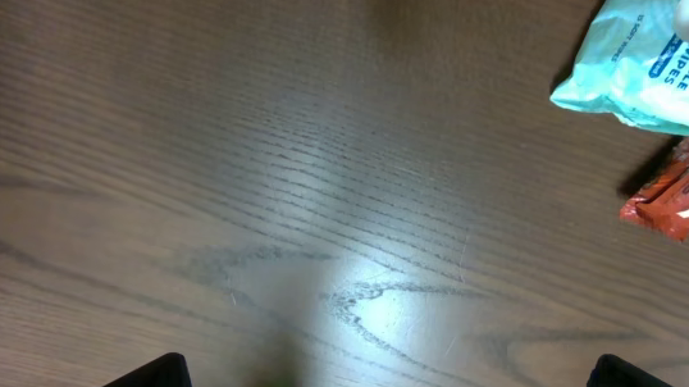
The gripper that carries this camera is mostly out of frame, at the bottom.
the pale green packet axial distance ahead of gripper: 4.9 in
Up/down (gripper camera) from the tool axis to the pale green packet: Up
the pale green packet lateral displacement from the fingertips: Right: 5.0 in
